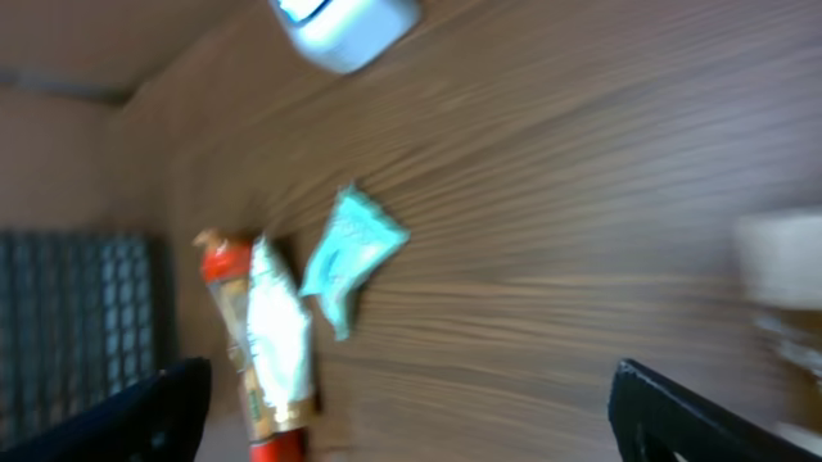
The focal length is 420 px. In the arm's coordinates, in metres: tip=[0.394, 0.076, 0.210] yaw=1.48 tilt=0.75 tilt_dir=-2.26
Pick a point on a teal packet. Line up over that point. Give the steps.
Teal packet: pixel (364, 238)
Going straight down, the gripper lands at: (616, 275)
Error right in the picture ~ -0.206 m
Error up in the picture ~ 0.017 m
Picture right, in the arm's axes = (cos(yaw), sin(yaw)) = (cos(1.48), sin(1.48)) = (0.091, 0.996)
Picture up, in the arm's axes = (-sin(yaw), cos(yaw)) = (-0.996, 0.091)
Move = error right * picture right + error up * picture up = -0.206 * (0.091, 0.996) + 0.017 * (-0.996, 0.091) = (-0.036, -0.204) m
Goal = tip + move = (0.394, 0.076) + (-0.036, -0.204) = (0.358, -0.128) m
Length of the move = sqrt((-0.036)**2 + (-0.204)**2) = 0.207 m
Lined up to begin with (within 0.02 m)? 0.207 >= 0.02, so no
